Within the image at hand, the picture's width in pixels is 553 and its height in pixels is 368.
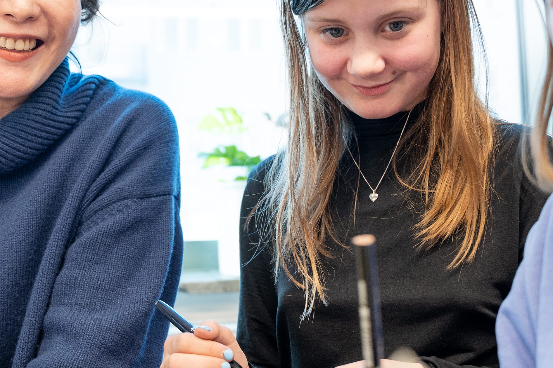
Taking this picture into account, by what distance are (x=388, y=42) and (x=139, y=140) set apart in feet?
1.28

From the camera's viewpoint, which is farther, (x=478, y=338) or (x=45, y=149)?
(x=45, y=149)

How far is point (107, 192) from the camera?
1.11 m

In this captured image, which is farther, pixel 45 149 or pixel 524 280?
pixel 45 149

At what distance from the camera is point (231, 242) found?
2226mm

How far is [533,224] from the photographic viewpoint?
99cm

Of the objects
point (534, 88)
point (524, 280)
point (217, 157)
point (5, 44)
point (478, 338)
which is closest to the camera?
point (524, 280)

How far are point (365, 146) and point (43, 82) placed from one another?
0.49 meters

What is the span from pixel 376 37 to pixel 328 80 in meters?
0.09

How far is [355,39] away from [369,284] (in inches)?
24.2

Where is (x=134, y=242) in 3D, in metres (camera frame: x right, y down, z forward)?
(-0.19, 0.08, 1.08)

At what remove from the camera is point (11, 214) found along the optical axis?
1128mm

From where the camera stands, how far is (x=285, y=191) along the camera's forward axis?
1.14 meters

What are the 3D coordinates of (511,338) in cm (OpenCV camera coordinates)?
(21, 14, 70)

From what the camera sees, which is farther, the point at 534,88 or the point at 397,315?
the point at 534,88

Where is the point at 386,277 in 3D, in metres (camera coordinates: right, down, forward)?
(0.14, 0.12, 1.02)

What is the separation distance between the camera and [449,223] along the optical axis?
101 cm

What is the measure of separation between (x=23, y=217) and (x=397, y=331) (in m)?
0.53

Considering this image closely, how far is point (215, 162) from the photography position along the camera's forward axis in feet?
7.50

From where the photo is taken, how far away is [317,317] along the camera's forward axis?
3.44 feet

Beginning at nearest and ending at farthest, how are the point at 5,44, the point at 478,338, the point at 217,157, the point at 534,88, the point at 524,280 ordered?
1. the point at 524,280
2. the point at 478,338
3. the point at 5,44
4. the point at 217,157
5. the point at 534,88

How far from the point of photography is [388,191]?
1.10 metres

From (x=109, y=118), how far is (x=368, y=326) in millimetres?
829
